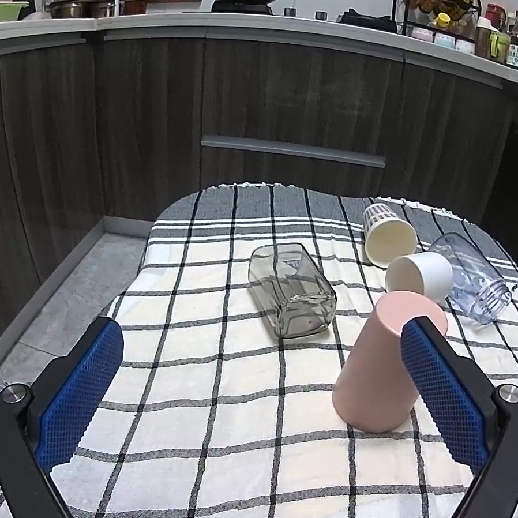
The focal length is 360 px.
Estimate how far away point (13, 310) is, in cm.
77.0
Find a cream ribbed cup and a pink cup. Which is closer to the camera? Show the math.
Cream ribbed cup: at (387, 228), depth ≈ 45.1 cm
Pink cup: at (383, 366), depth ≈ 22.6 cm
Comparison: 22.6 < 45.1
Closer: pink cup
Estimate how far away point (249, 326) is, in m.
0.358
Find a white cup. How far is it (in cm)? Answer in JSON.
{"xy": [417, 274], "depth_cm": 36.2}
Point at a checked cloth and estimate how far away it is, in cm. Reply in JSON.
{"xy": [207, 436], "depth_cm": 24.1}
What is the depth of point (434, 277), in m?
0.364
